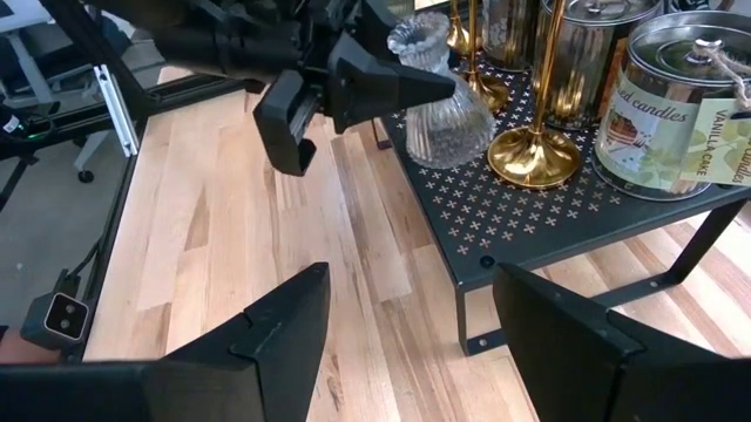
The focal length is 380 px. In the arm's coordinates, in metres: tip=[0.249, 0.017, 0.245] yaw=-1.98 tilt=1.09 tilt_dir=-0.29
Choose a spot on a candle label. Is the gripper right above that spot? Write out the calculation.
Candle label: pixel (683, 107)
Where the gripper would land: below the picture
Offset right in the picture ≈ 0.142 m
Offset up in the picture ≈ 0.117 m
Picture right, in the arm's axes = (cos(yaw), sin(yaw)) = (cos(-1.98), sin(-1.98)) = (-0.398, -0.917)
Picture up, in the arm's axes = (-sin(yaw), cos(yaw)) = (0.917, -0.398)
Move = offset right × picture right + offset up × picture up = 0.142 × (-0.398, -0.917) + 0.117 × (0.917, -0.398) = (0.051, -0.177) m
Target = tip + move = (0.249, 0.017) + (0.051, -0.177) = (0.300, -0.160) m
Distance to move = √(0.051² + (-0.177)²) = 0.184 m
Lined up (within 0.02 m)? 0.184 ≥ 0.02, so no
